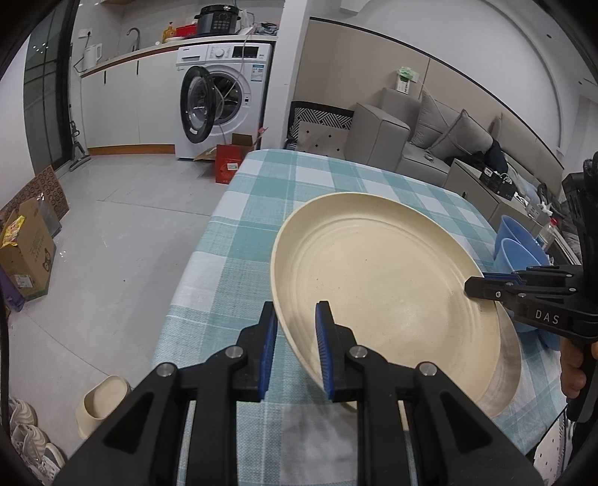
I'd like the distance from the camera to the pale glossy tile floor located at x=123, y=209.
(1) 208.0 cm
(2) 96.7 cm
2
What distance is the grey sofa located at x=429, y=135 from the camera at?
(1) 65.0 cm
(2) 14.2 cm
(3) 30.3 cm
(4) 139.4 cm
4
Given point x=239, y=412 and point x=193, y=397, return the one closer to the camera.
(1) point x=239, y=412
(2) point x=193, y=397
2
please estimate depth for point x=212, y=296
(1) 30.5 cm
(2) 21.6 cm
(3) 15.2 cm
2
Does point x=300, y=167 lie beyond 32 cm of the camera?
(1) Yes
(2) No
1
